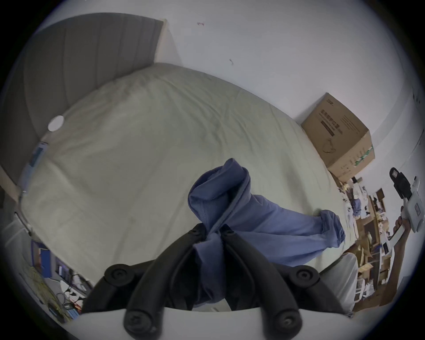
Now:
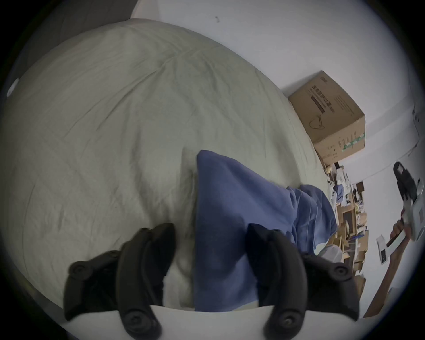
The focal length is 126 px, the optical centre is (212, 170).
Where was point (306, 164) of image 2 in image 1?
[319, 191]
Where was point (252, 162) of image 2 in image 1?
[279, 202]
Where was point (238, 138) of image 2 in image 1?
[271, 189]
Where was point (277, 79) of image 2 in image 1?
[290, 110]
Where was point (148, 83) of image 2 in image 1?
[218, 159]
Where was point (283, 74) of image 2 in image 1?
[295, 105]
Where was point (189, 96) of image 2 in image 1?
[242, 166]
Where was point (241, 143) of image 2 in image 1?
[273, 192]
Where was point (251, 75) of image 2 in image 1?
[270, 120]
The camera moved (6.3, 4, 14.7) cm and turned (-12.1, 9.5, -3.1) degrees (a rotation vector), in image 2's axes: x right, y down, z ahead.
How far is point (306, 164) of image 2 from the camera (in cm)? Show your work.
Match in image 1: (319, 191)
Lens distortion: too large to triangulate
Estimated depth ~ 39.0 cm
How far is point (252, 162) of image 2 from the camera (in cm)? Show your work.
Match in image 1: (279, 202)
Lens distortion: too large to triangulate
Estimated depth ~ 19.7 cm
